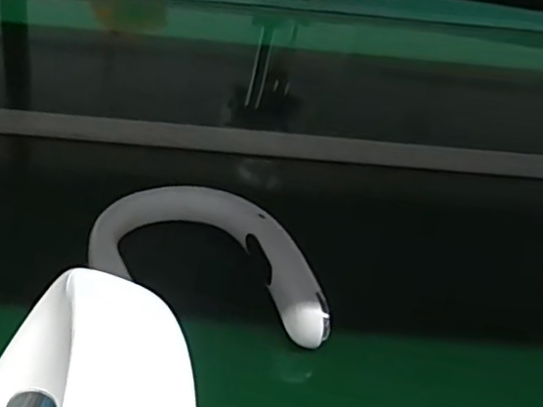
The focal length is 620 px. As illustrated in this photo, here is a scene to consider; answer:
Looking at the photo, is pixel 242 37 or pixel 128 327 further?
pixel 242 37

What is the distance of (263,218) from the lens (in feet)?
2.007

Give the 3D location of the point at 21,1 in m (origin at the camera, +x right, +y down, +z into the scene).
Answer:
(-0.450, -0.368, 1.044)

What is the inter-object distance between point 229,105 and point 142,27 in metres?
0.275

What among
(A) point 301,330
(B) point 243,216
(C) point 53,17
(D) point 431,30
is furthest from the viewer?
(D) point 431,30

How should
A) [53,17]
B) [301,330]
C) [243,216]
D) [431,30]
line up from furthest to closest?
[431,30] > [53,17] > [243,216] > [301,330]

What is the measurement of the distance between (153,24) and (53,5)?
221 millimetres

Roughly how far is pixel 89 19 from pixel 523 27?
0.903 metres

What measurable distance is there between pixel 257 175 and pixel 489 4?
0.596 metres

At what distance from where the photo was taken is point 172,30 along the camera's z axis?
1241mm

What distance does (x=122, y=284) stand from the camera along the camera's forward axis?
0.241 meters

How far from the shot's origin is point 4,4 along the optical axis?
40.51 inches

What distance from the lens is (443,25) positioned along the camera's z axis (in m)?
1.388

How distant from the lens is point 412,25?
1.374 m

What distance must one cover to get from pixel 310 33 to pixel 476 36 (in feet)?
1.220

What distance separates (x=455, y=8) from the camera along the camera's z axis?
54.17 inches

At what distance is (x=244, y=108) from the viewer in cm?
139.8

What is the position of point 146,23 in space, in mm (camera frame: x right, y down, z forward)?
(-257, -368, 1225)

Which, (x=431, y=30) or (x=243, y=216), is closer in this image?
(x=243, y=216)

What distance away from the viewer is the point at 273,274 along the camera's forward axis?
0.571 m

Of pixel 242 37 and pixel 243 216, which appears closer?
pixel 243 216

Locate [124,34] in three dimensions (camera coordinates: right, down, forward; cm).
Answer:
(-30.3, -35.0, 123.2)
